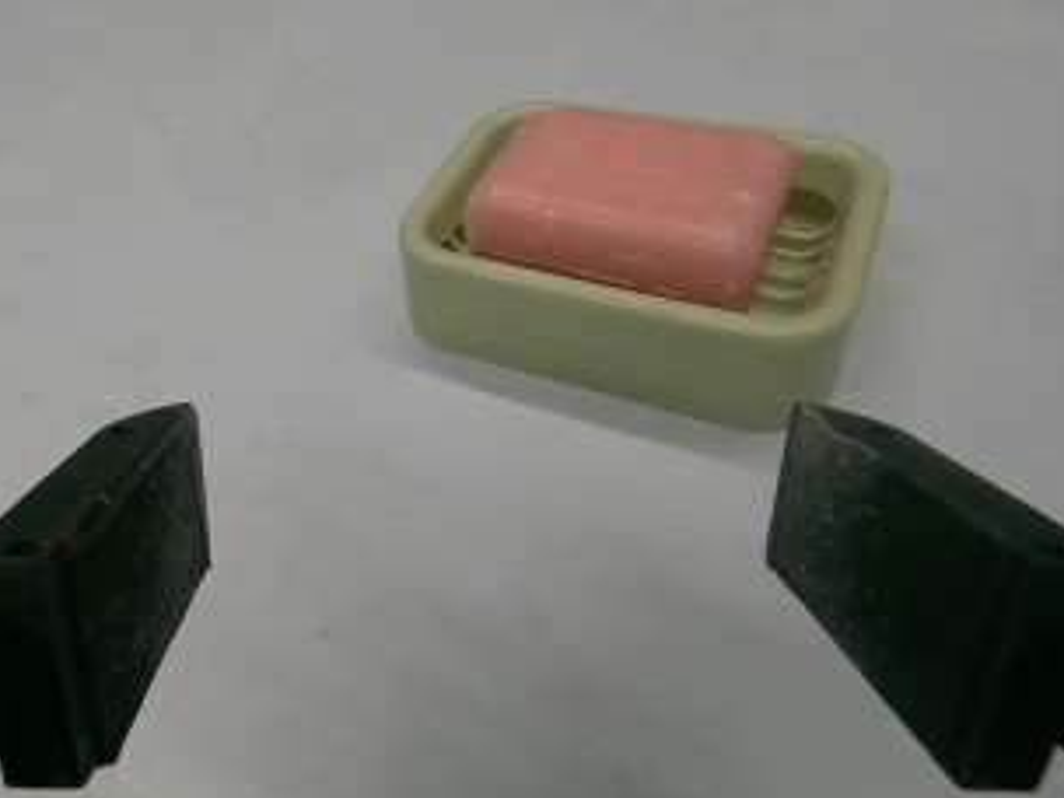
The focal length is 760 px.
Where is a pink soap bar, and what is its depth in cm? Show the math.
Position in the image: (621, 201)
Edges: (493, 168), (770, 227)
Apparent size = √((770 − 493)² + (227 − 168)²) = 283 px
True size ≈ 7.2 cm
Distance from the camera = focal length × true size / apparent size = 760 × 7.2 / 283 = 19.3 cm
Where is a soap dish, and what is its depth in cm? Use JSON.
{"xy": [722, 365], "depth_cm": 18.5}
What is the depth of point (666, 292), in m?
0.189
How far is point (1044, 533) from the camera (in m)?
0.068
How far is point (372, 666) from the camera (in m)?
0.173
